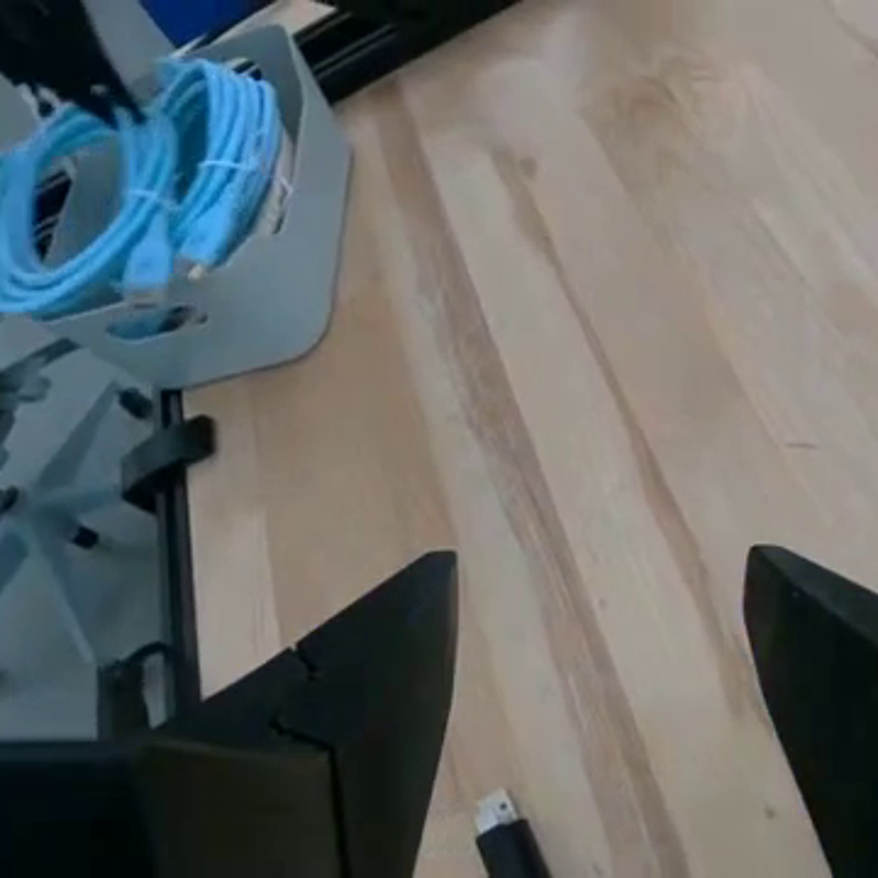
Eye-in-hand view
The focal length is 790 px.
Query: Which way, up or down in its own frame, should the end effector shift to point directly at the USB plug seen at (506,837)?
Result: down
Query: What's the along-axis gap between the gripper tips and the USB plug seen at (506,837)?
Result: 10.9 cm
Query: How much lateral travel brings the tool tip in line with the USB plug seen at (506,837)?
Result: left 1.7 cm
